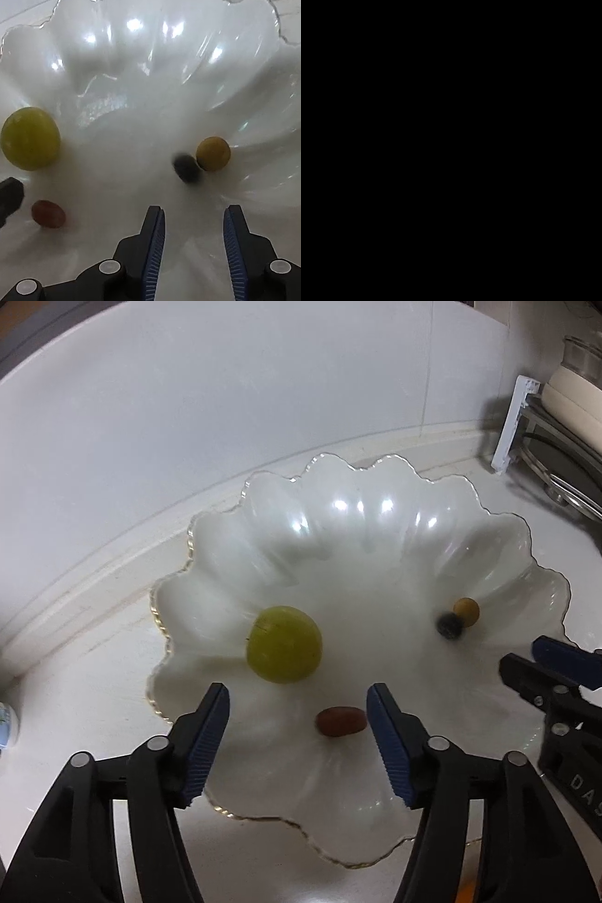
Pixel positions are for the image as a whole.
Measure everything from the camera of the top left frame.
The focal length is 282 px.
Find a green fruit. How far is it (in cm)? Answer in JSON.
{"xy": [31, 138], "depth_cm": 17.7}
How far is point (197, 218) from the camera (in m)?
0.18
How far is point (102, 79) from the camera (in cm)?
24.3
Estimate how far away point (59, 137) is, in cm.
19.8
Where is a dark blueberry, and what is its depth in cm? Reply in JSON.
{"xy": [187, 168], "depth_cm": 19.3}
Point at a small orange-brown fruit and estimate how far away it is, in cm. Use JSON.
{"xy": [213, 153], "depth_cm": 18.0}
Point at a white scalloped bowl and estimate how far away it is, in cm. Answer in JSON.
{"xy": [144, 43], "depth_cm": 23.6}
